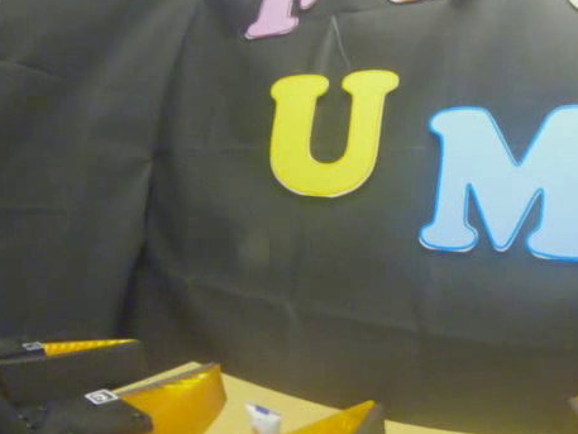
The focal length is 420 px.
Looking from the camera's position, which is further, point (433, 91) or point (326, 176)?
point (326, 176)

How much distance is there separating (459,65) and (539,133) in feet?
0.857

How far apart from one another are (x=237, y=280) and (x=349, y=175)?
1.347 ft

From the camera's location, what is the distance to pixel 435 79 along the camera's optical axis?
80.9 centimetres

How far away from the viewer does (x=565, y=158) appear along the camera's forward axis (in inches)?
24.35

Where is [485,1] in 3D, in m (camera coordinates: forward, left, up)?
(0.769, -0.405, 0.598)

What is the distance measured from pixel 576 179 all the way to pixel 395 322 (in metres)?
0.487

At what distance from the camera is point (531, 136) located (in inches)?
26.31

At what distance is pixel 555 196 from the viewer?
622mm

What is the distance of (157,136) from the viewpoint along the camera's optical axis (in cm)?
129.1

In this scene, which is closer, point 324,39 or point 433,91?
point 433,91

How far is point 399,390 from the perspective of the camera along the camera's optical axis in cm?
76.9

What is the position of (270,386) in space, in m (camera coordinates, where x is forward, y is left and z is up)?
(0.950, 0.085, -0.466)

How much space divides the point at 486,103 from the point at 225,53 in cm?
83.7

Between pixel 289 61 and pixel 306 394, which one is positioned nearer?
pixel 306 394

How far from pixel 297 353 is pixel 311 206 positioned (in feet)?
1.255

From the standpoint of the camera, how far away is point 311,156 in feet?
3.137

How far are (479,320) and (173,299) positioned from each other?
855 millimetres

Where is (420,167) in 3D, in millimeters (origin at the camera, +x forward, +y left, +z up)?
(797, -267, 116)

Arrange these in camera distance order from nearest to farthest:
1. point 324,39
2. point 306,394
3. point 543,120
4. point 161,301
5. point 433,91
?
point 543,120
point 433,91
point 306,394
point 324,39
point 161,301

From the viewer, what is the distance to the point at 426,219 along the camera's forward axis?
77.5 cm

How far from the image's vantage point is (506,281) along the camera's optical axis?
665 millimetres

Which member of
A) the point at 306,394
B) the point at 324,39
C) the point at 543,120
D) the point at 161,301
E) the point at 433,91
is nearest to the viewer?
the point at 543,120
